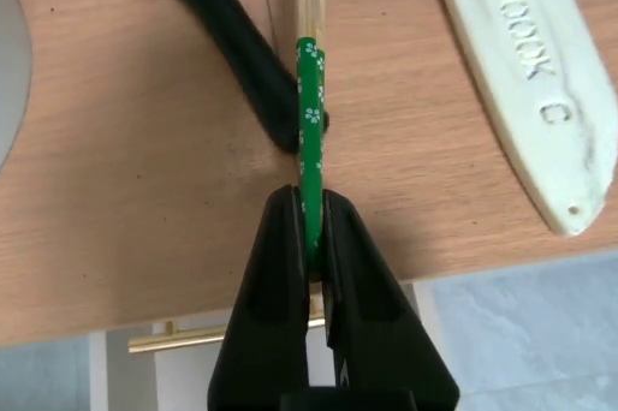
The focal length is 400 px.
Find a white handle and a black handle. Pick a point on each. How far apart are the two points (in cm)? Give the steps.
White handle: at (533, 105), depth ≈ 14.4 cm
Black handle: at (245, 79), depth ≈ 15.5 cm
Gap across the image ≈ 10.7 cm
Depth gap = 15.5 − 14.4 = 1.1 cm
Total distance = √(gap across the image² + depth gap²) = √(10.7² + 1.1²) = 10.8 cm
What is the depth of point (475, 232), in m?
0.145
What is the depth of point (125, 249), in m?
0.153
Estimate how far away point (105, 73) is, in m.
0.166
